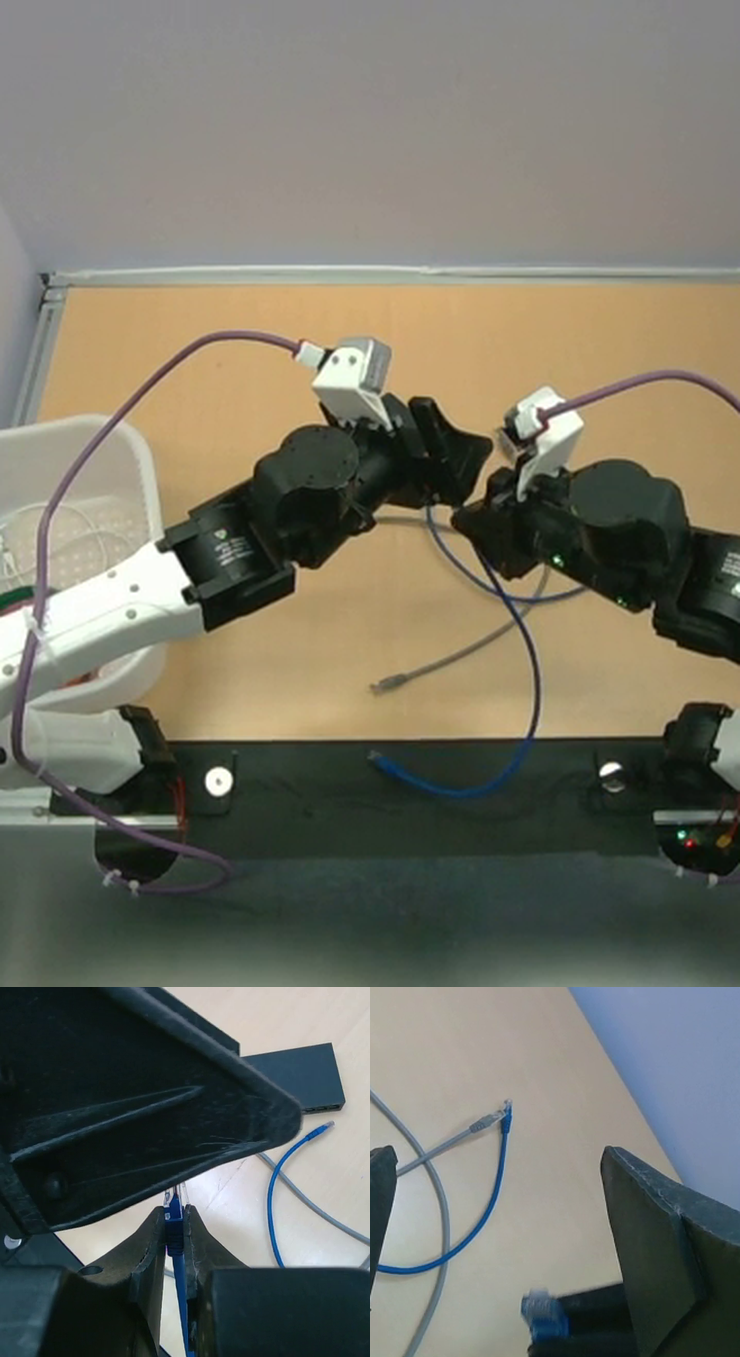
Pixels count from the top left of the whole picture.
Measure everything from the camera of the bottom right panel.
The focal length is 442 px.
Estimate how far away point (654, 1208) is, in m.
0.097
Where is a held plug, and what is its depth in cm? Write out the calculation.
Pixel: (546, 1315)
Endpoints: (527, 1323), (562, 1307)
Apparent size = √((562 - 527)² + (1323 - 1307)²) = 38 px
Physical size ≈ 1.3 cm
Depth = focal length × physical size / apparent size = 442 × 1.3 / 38 = 15.1 cm
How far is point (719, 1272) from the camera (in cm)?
6.7
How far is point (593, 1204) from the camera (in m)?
0.582
